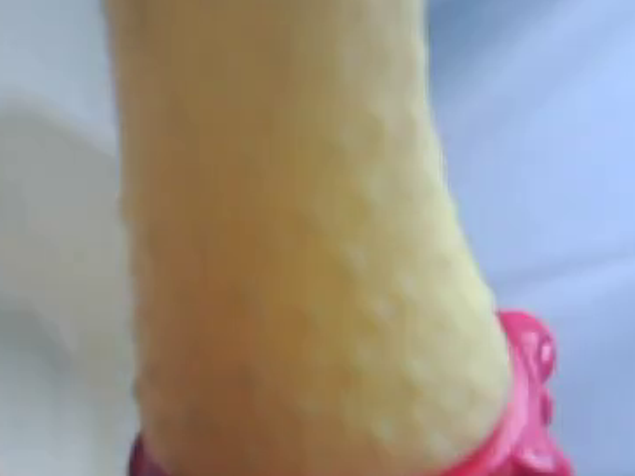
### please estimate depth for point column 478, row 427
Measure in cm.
7 cm

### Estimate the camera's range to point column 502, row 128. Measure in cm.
80 cm

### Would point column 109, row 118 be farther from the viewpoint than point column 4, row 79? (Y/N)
Y

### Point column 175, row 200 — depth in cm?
7 cm

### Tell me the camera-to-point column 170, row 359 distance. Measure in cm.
7 cm

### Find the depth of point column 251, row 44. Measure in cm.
7 cm

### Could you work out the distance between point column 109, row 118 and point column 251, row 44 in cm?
68 cm

